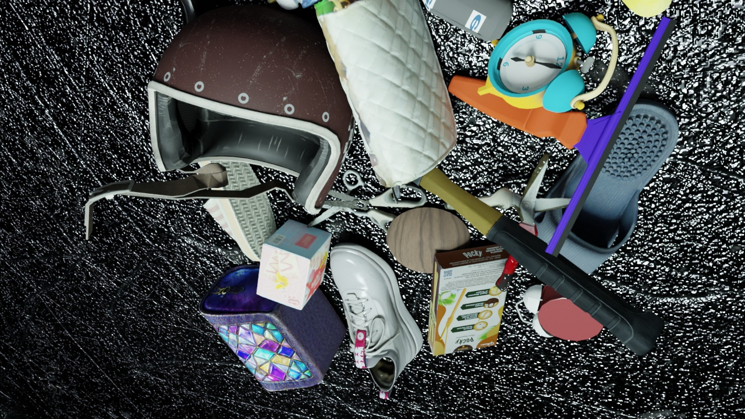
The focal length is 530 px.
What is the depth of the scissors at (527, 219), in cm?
65.5
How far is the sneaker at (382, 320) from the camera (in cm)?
83.9
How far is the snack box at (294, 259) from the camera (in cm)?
82.6
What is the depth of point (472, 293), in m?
0.759
